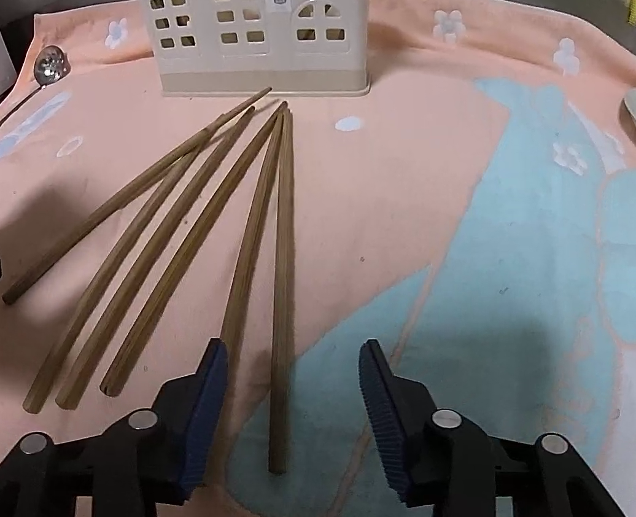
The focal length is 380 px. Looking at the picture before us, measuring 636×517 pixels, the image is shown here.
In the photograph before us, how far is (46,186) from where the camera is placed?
22.9cm

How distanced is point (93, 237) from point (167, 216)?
0.049 metres

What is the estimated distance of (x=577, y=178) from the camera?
21.7 cm

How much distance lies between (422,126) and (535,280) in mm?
143

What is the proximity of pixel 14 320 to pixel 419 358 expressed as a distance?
205 millimetres

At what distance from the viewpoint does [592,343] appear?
0.458 feet

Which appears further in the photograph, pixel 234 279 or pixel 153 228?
pixel 153 228

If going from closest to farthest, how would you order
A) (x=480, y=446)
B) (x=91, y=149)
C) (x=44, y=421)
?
(x=480, y=446), (x=44, y=421), (x=91, y=149)

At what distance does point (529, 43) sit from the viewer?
0.320 metres

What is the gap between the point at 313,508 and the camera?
10.8cm

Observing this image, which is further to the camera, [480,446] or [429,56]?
[429,56]

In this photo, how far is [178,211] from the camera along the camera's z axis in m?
0.199

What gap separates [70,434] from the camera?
12.0cm

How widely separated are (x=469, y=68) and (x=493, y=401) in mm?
333

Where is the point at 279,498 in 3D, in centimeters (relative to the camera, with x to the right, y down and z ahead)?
(-1.2, 8.2, 11.0)

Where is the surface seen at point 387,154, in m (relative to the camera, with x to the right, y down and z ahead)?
(0.045, -0.066, 0.232)

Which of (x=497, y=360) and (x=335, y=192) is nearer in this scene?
(x=497, y=360)

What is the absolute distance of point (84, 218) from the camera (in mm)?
203

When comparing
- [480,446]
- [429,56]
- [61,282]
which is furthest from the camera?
[429,56]

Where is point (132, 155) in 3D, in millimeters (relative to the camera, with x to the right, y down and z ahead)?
(-135, -76, 245)

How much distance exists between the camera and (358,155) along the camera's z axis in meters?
0.232

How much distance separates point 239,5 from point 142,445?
284mm

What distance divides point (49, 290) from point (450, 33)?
0.431 meters
